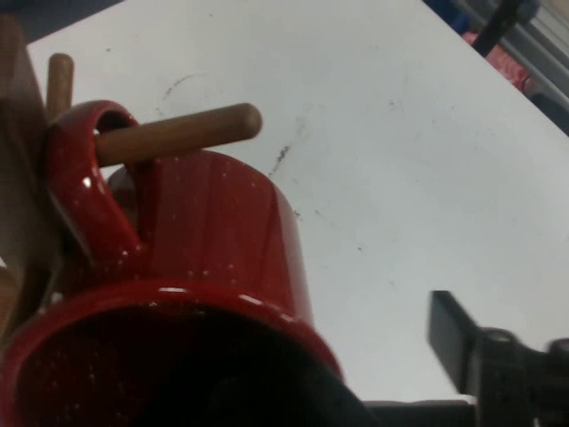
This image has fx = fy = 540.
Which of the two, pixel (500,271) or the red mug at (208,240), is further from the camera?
pixel (500,271)
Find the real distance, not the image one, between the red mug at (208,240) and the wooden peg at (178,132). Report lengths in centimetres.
3.5 cm
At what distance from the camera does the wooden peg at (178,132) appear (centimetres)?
13.8 cm
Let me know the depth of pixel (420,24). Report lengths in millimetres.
607 mm
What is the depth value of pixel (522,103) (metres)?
0.589 m
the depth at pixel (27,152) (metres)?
0.130 m
